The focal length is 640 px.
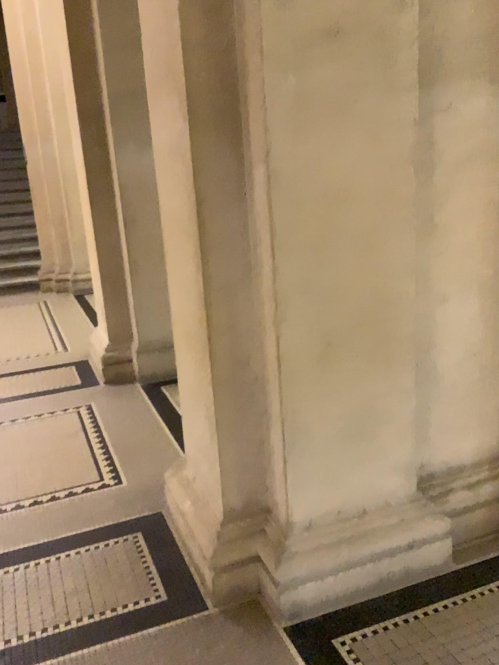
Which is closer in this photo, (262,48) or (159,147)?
(262,48)

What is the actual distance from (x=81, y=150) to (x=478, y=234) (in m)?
3.04

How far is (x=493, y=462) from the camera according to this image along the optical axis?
2.63 metres

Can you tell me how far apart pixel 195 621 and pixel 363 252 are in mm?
1379

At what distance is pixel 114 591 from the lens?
2.41 metres

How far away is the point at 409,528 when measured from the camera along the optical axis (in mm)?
2350

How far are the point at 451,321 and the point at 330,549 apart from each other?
0.94 metres

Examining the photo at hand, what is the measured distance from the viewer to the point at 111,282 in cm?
462

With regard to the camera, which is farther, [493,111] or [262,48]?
[493,111]

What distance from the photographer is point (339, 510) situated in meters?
2.30

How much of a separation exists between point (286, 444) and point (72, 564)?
3.48ft

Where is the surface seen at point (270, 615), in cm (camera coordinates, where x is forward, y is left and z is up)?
(222, -7, -97)

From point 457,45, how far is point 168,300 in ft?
4.38

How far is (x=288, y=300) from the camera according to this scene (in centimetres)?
206

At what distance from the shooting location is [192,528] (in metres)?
2.59

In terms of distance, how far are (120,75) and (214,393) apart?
2.81m

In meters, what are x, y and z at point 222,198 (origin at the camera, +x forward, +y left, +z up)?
(2.08, 0.09, 0.43)

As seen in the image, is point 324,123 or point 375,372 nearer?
point 324,123

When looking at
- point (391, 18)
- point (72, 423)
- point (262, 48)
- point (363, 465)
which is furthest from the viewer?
point (72, 423)

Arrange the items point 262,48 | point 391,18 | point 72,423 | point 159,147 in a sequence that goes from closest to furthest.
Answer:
point 262,48 < point 391,18 < point 159,147 < point 72,423

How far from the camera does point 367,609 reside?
222cm

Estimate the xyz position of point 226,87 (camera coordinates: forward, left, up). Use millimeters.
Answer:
(1998, 73, 762)

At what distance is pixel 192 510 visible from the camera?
2635 mm
